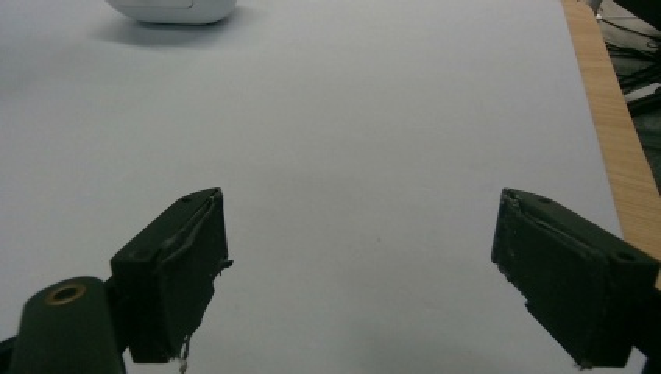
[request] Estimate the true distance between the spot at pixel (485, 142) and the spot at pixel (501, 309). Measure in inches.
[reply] 4.3in
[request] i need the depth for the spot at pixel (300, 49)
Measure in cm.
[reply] 29.6cm
